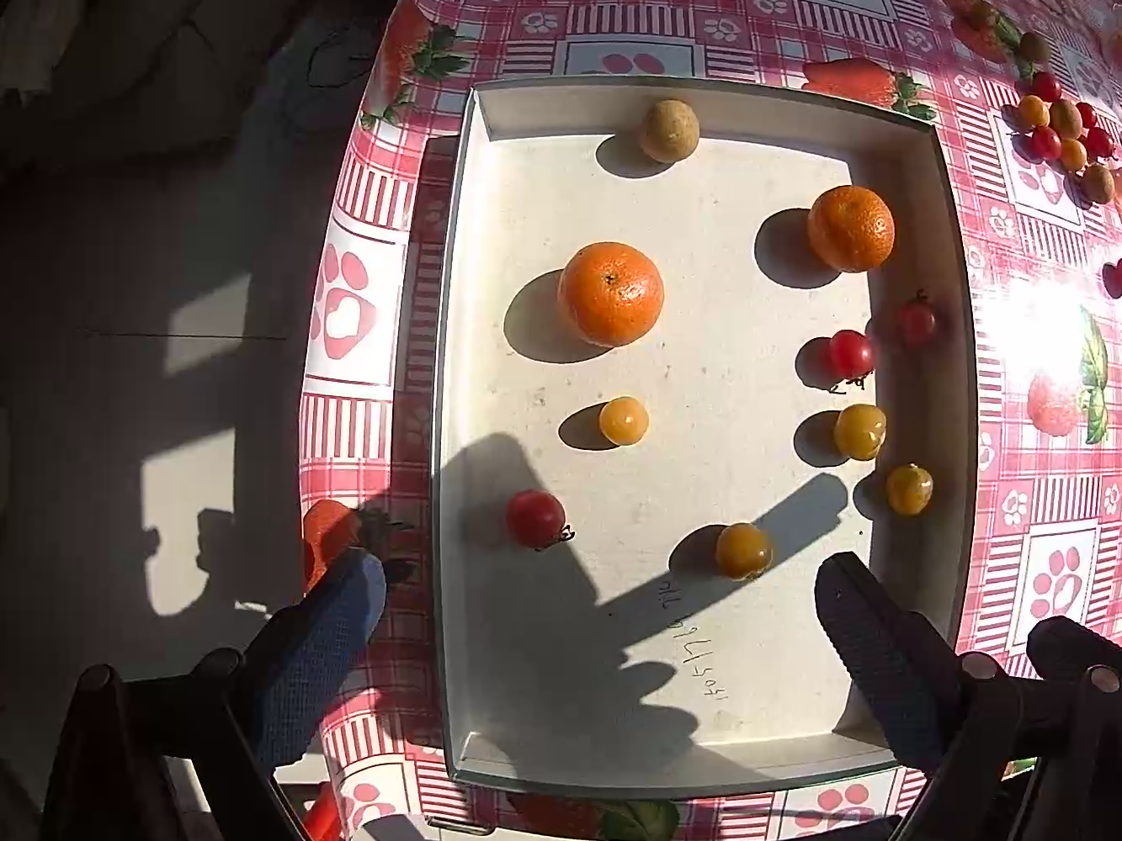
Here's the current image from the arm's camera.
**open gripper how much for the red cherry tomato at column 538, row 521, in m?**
0.022 metres

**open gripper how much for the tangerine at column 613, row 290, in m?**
0.038 metres

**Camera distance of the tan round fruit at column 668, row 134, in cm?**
19.5 centimetres

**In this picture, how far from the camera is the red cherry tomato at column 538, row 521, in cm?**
18.9 centimetres

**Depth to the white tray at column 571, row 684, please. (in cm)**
20.3 centimetres

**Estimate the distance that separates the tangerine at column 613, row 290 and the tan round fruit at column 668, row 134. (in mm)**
79 millimetres

